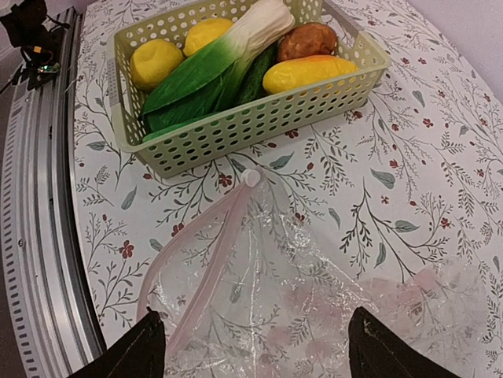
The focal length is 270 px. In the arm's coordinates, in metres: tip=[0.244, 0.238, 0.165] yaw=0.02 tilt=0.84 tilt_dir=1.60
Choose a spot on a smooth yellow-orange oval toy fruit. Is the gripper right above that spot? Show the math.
Smooth yellow-orange oval toy fruit: pixel (287, 75)
Spot straight below the gripper: (258, 306)
Error right in the picture ≈ 0.037 m
Error up in the picture ≈ 0.226 m
Picture right, in the arm's axes = (cos(yaw), sin(yaw)) = (cos(0.02), sin(0.02)) = (1.000, 0.020)
Picture up, in the arm's axes = (-sin(yaw), cos(yaw)) = (-0.020, 1.000)
Move = error right × picture right + error up × picture up = 0.037 × (1.000, 0.020) + 0.226 × (-0.020, 1.000) = (0.032, 0.227) m
Target = tip + move = (0.244, 0.238) + (0.032, 0.227) = (0.276, 0.465) m
Distance to move = √(0.032² + 0.227²) = 0.229 m
Lined up (within 0.02 m)? 0.229 ≥ 0.02, so no
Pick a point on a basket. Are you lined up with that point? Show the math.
Basket: pixel (231, 130)
Spot straight below the gripper: (258, 306)
Error right in the picture ≈ -0.022 m
Error up in the picture ≈ 0.159 m
Picture right, in the arm's axes = (cos(yaw), sin(yaw)) = (cos(0.02), sin(0.02)) = (1.000, 0.020)
Picture up, in the arm's axes = (-sin(yaw), cos(yaw)) = (-0.020, 1.000)
Move = error right × picture right + error up × picture up = -0.022 × (1.000, 0.020) + 0.159 × (-0.020, 1.000) = (-0.025, 0.159) m
Target = tip + move = (0.244, 0.238) + (-0.025, 0.159) = (0.219, 0.397) m
Distance to move = √((-0.025)² + 0.159²) = 0.161 m
Lined up (within 0.02 m)? 0.161 ≥ 0.02, so no
